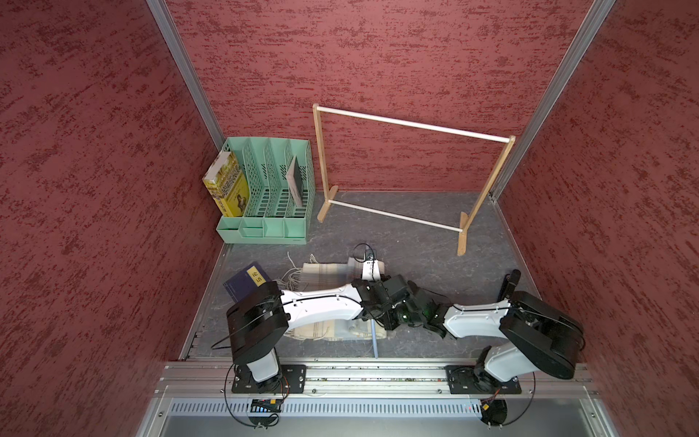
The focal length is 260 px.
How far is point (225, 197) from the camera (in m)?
0.961
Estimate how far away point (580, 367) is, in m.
0.792
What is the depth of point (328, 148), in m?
1.091
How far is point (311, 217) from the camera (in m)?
1.142
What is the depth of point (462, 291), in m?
0.936
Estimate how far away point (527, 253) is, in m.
1.049
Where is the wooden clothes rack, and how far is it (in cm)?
(330, 191), 122.5 cm
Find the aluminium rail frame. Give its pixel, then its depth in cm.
(362, 398), 73.3 cm
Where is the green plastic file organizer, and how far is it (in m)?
(268, 219), 1.046 m
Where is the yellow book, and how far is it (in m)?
(225, 180), 0.957 m
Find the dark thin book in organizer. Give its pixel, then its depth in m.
(293, 177), 1.031 m
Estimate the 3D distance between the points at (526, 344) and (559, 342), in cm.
5.6
